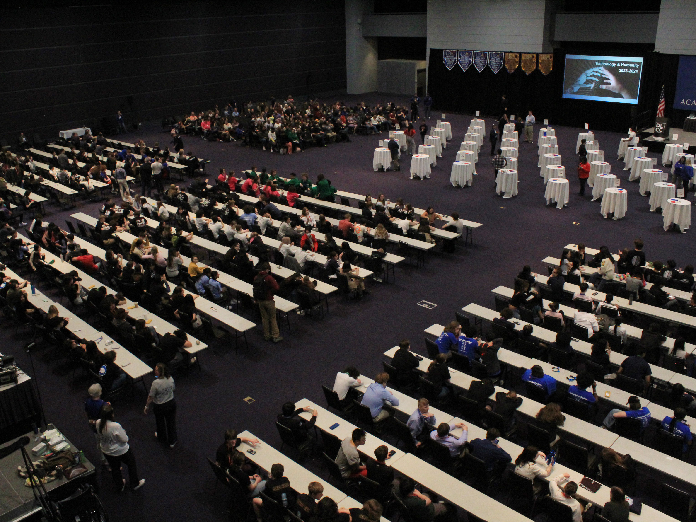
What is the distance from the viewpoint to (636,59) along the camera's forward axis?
25.8 m

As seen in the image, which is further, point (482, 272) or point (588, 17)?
point (588, 17)

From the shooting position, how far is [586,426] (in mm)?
7835

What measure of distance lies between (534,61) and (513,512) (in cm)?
2683

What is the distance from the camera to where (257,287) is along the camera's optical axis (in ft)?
34.9

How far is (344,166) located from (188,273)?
38.5 feet

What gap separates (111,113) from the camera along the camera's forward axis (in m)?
29.2

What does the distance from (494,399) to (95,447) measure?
5629 millimetres

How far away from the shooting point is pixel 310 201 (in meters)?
17.2

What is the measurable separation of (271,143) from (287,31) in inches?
504

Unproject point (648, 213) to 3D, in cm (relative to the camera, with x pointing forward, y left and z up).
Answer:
(1715, -827, 131)

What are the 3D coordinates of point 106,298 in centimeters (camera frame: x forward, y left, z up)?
(1067, 425, -67)

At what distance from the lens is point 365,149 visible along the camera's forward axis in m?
25.5

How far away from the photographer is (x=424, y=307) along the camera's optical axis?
479 inches

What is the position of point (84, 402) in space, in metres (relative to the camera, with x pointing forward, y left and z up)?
(9.26, 4.02, -2.16)

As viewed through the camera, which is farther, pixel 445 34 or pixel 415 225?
pixel 445 34

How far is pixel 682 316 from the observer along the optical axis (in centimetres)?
1057

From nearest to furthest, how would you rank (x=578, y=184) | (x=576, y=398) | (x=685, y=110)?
(x=576, y=398), (x=578, y=184), (x=685, y=110)

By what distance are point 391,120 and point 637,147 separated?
11.5m

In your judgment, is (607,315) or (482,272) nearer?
(607,315)

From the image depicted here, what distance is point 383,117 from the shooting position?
28714 millimetres

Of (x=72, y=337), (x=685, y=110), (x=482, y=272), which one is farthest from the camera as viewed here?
(x=685, y=110)

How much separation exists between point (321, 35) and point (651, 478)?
3363 centimetres
